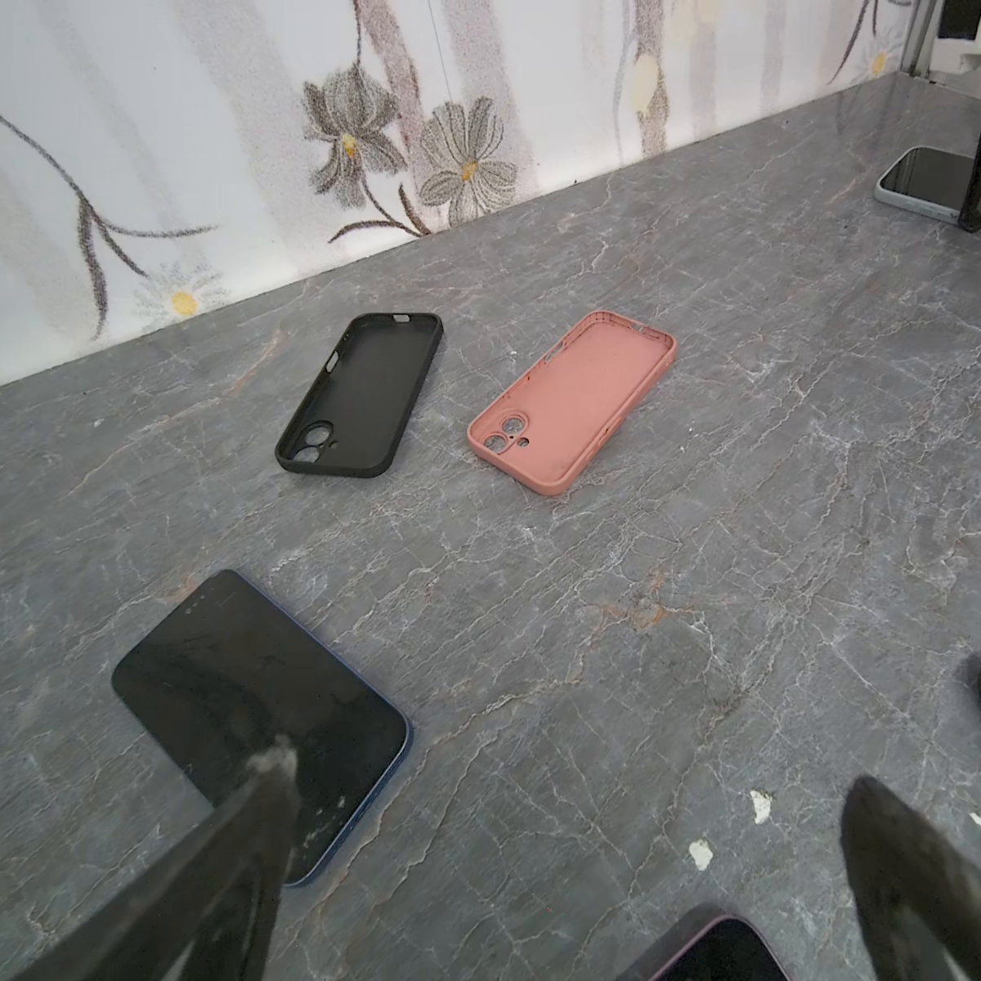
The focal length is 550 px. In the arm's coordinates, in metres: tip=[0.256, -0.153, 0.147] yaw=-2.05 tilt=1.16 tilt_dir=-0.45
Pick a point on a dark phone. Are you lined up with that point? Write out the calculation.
Dark phone: at (230, 679)
Going straight down, the gripper lands at: (595, 893)
Gap right in the image ≈ -0.169 m
Gap up in the image ≈ 0.080 m
Image right, in the arm's axes = (cos(yaw), sin(yaw)) = (cos(-2.05), sin(-2.05)) = (-0.461, -0.887)
Image up, in the arm's axes = (-sin(yaw), cos(yaw)) = (0.887, -0.461)
Move = gap right · image right + gap up · image up = -0.169 · (-0.461, -0.887) + 0.080 · (0.887, -0.461) = (0.149, 0.113) m
Goal = tip + move = (0.256, -0.153) + (0.149, 0.113) = (0.405, -0.040) m
Length of the move = √(0.149² + 0.113²) = 0.187 m
Lined up (within 0.02 m)? 0.187 ≥ 0.02, so no
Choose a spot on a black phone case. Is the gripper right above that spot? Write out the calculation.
Black phone case: at (365, 390)
Going straight down, the gripper lands at: (595, 893)
Gap right in the image ≈ -0.147 m
Gap up in the image ≈ 0.273 m
Image right, in the arm's axes = (cos(yaw), sin(yaw)) = (cos(-2.05), sin(-2.05)) = (-0.461, -0.887)
Image up, in the arm's axes = (-sin(yaw), cos(yaw)) = (0.887, -0.461)
Move = gap right · image right + gap up · image up = -0.147 · (-0.461, -0.887) + 0.273 · (0.887, -0.461) = (0.310, 0.005) m
Goal = tip + move = (0.256, -0.153) + (0.310, 0.005) = (0.566, -0.148) m
Length of the move = √(0.310² + 0.005²) = 0.310 m
Lined up (within 0.02 m)? 0.310 ≥ 0.02, so no
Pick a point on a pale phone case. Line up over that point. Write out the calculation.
Pale phone case: at (545, 427)
Going straight down, the gripper lands at: (595, 893)
Gap right in the image ≈ -0.021 m
Gap up in the image ≈ 0.226 m
Image right, in the arm's axes = (cos(yaw), sin(yaw)) = (cos(-2.05), sin(-2.05)) = (-0.461, -0.887)
Image up, in the arm's axes = (-sin(yaw), cos(yaw)) = (0.887, -0.461)
Move = gap right · image right + gap up · image up = -0.021 · (-0.461, -0.887) + 0.226 · (0.887, -0.461) = (0.210, -0.086) m
Goal = tip + move = (0.256, -0.153) + (0.210, -0.086) = (0.466, -0.239) m
Length of the move = √(0.210² + (-0.086)²) = 0.227 m
Lined up before the move (within 0.02 m)? 0.227 ≥ 0.02, so no
